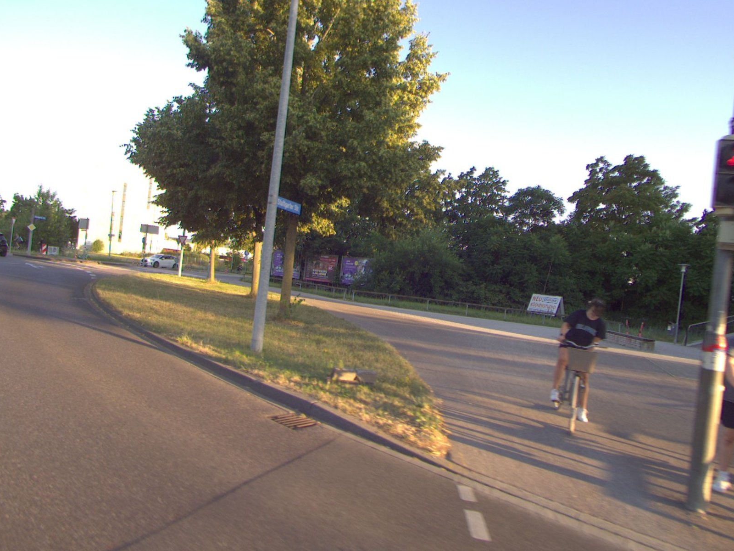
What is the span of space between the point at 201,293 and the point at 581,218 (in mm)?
39230

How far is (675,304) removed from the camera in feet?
123

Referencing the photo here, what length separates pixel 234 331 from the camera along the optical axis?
411 inches

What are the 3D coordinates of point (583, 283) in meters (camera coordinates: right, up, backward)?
(19.49, -0.72, -40.13)

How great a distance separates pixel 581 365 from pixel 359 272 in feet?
111

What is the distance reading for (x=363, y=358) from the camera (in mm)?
9098

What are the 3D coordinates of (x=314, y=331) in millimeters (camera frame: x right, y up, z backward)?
(-1438, -1490, -12609)

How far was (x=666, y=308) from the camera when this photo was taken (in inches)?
1507

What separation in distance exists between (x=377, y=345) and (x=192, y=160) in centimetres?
704

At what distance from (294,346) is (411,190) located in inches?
213

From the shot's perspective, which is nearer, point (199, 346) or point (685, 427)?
point (685, 427)

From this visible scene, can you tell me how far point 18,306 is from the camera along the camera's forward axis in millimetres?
10430

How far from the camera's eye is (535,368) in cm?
1028

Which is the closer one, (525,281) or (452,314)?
(452,314)

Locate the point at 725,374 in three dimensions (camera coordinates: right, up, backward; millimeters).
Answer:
(3155, -843, -3863)

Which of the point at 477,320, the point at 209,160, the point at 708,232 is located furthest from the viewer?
the point at 708,232

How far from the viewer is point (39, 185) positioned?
176 ft

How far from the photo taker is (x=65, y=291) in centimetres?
1489

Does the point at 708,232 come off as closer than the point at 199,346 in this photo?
No

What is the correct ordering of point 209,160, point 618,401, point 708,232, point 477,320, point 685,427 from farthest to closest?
1. point 708,232
2. point 477,320
3. point 209,160
4. point 618,401
5. point 685,427

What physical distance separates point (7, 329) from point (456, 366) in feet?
26.7

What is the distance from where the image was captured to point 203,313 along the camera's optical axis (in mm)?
13122

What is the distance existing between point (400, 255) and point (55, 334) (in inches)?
1241
